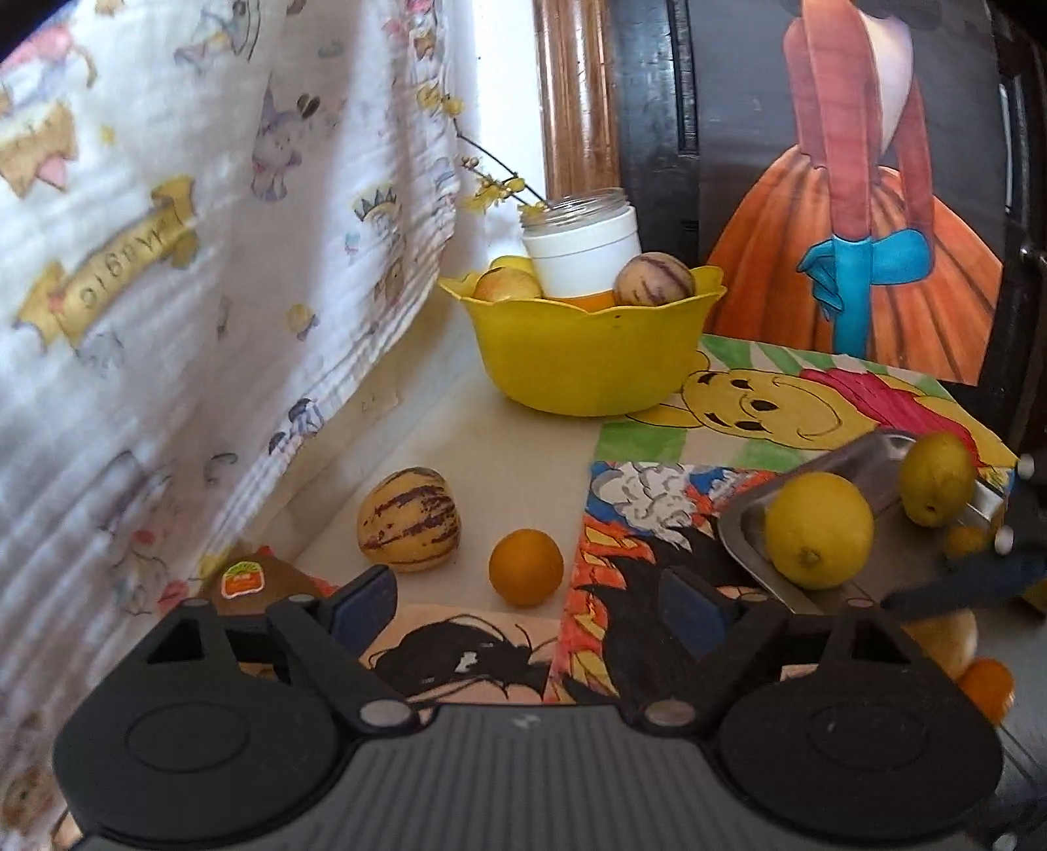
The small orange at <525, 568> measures 3.3 cm across.
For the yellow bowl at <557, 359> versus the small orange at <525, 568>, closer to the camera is the small orange.
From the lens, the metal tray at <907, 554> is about 20.4 cm away.
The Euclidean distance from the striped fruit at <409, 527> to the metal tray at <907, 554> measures 26.3 cm.
